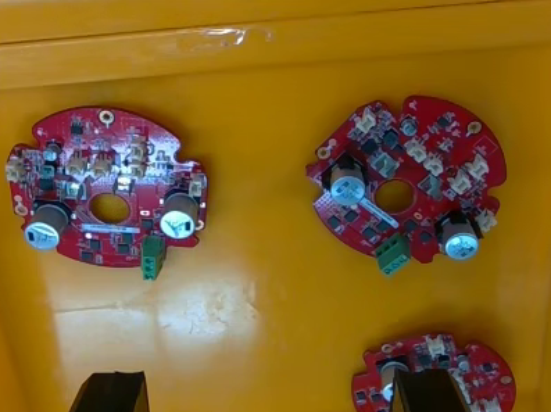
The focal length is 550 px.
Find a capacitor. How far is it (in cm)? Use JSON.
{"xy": [47, 225], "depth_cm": 24.4}
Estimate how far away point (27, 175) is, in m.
0.251
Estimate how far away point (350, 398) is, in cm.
31.9
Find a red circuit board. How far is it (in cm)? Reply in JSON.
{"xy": [443, 146], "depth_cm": 25.1}
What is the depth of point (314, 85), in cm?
25.0
